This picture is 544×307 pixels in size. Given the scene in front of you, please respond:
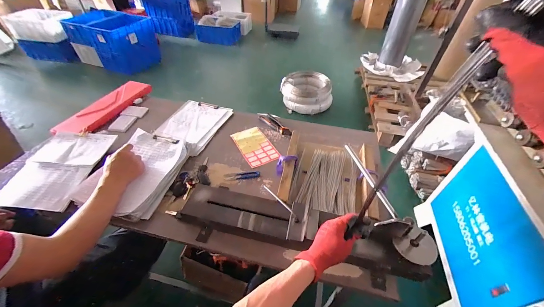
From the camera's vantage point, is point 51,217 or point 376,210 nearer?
point 376,210

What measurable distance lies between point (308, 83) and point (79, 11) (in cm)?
211.6

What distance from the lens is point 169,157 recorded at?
2.381 ft

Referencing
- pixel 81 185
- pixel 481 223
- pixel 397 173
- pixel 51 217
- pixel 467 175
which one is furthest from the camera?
pixel 397 173

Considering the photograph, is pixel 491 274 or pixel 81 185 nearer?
pixel 81 185

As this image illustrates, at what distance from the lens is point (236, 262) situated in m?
0.911

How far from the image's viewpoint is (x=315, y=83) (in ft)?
6.433

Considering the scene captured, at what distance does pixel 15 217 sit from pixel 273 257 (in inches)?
30.34

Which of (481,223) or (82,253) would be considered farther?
(481,223)

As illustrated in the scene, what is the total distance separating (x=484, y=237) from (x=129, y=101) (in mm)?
1500

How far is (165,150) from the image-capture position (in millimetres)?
756

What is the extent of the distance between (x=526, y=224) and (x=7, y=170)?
1.634m

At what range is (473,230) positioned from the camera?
0.931m

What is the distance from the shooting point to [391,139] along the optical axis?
65.89 inches

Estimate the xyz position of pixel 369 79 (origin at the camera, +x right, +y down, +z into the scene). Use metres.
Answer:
(0.977, -0.734, 2.303)

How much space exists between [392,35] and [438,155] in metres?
1.228

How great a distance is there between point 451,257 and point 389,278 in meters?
0.746

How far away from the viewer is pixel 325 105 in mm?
1982

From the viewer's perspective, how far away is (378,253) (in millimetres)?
528

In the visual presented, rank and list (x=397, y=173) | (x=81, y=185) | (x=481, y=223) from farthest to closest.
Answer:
(x=397, y=173)
(x=481, y=223)
(x=81, y=185)

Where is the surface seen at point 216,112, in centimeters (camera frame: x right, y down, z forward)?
(-22.6, -16.7, 94.3)

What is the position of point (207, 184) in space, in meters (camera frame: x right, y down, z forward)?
(-0.195, 0.095, 0.700)

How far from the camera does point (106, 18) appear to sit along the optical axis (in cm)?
202.0
